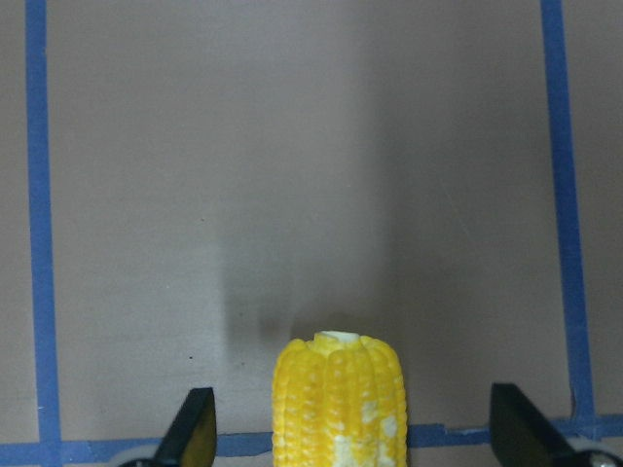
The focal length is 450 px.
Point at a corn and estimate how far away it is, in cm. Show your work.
Position in the image: (338, 386)
Endpoints: (273, 398), (404, 398)
Size in the image = 404 - 273 = 131 px
True size ≈ 4.8 cm
Depth = focal length · true size / size in the image = 450 · 4.8 / 131 = 16.5 cm
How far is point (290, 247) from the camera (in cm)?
20.4
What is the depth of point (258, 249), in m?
0.20
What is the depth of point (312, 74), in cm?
20.7
